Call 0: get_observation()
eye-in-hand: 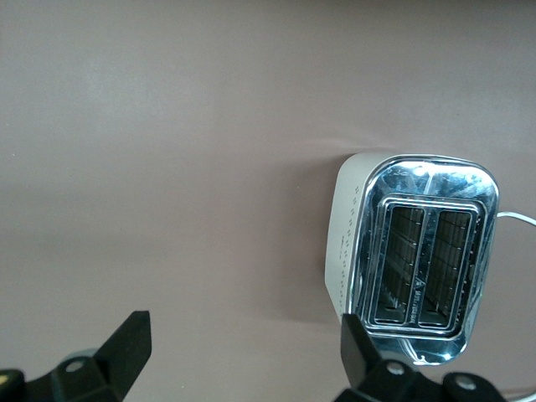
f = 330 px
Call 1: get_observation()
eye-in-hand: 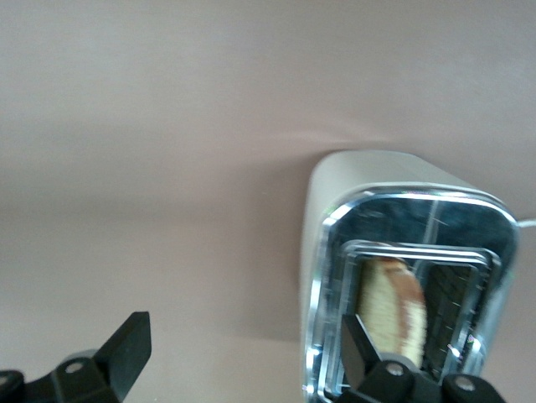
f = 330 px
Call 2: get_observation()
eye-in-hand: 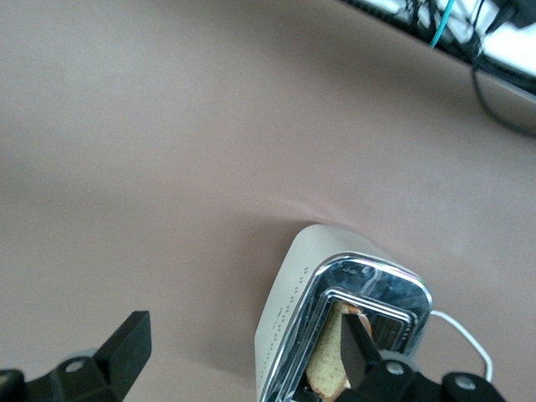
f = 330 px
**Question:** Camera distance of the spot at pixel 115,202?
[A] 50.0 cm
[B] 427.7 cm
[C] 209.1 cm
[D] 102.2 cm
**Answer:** A

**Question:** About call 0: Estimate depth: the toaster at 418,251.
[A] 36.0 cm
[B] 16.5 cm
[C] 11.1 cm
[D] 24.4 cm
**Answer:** A

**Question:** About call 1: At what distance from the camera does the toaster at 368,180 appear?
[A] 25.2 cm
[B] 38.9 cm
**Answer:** A

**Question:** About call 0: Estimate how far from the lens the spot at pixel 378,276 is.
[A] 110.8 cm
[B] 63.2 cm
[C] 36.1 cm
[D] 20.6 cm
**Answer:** C

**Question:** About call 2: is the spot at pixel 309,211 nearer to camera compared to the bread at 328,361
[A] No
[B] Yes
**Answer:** A

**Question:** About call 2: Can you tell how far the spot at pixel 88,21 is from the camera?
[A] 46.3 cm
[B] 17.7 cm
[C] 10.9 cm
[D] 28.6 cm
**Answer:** A

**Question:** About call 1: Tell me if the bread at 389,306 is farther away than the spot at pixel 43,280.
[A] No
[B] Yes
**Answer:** A

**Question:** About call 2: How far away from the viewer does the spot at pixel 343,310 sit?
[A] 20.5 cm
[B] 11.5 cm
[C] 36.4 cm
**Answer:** C

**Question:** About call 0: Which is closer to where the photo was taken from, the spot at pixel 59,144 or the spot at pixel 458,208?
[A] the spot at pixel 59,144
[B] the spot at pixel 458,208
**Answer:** B

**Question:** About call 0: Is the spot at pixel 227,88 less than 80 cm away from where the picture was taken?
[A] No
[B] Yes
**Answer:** B

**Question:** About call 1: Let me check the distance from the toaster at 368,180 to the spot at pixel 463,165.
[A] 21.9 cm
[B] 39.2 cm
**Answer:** A

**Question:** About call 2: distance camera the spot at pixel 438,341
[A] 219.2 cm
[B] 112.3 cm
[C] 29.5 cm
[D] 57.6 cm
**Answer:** D

